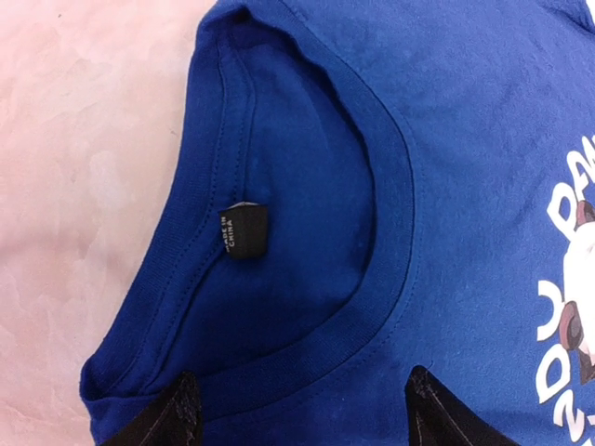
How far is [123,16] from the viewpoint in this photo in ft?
0.404

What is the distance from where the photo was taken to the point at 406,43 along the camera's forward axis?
0.434 ft

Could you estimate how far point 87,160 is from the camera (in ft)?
0.363

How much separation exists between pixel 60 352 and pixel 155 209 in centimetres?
6.9

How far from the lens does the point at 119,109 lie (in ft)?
0.379

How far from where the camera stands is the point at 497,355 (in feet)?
0.371

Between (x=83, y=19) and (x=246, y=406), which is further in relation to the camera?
(x=83, y=19)

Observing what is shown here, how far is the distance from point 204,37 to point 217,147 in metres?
0.055

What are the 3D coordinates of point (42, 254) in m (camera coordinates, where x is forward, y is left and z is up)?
(0.102, 0.101, -0.012)

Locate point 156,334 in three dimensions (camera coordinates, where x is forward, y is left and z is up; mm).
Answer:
(100, 48, -38)

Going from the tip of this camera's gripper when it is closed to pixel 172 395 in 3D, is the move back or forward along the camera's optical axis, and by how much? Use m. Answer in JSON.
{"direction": "back", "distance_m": 0.019}

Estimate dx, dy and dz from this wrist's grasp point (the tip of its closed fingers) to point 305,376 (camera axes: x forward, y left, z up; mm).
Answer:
(8, -1, -1)

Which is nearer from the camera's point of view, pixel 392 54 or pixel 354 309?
pixel 354 309

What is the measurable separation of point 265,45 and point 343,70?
3.4 cm

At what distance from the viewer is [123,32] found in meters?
0.122

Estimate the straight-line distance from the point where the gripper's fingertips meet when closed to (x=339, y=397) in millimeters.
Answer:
19

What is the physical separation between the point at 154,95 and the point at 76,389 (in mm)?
122

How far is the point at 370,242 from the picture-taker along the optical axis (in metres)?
0.114

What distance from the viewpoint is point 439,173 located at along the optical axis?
0.401ft

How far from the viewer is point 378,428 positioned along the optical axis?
103mm

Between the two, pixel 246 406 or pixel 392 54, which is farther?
pixel 392 54

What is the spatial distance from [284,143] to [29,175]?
0.111 metres

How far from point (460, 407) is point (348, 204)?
2.95 inches

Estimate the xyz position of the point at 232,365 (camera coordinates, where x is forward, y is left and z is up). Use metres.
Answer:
(0.103, 0.022, -0.048)

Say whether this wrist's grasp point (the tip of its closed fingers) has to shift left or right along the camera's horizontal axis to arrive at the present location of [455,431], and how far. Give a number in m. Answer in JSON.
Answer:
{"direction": "right", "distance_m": 0.035}
